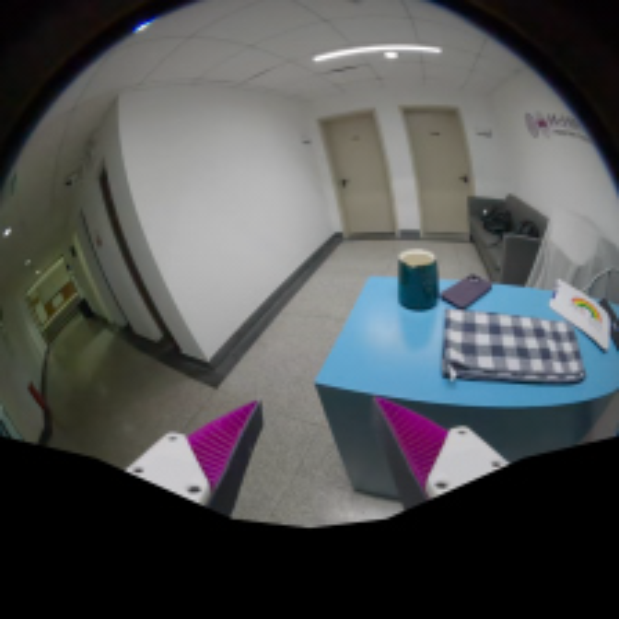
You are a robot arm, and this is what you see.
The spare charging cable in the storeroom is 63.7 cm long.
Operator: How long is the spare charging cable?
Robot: The spare charging cable is 63.7 cm long.
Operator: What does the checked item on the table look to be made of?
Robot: Woven fabric
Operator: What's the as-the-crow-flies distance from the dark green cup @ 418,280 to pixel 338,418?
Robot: 0.35 m
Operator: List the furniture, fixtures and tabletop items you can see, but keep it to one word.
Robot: One word can't hold a list, but in view: a light blue table, a dark green mug, a phone, a checked cloth item, a white item with a rainbow on it, a grey sofa, two beige doors and a ceiling light.
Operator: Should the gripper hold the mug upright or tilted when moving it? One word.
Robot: Upright
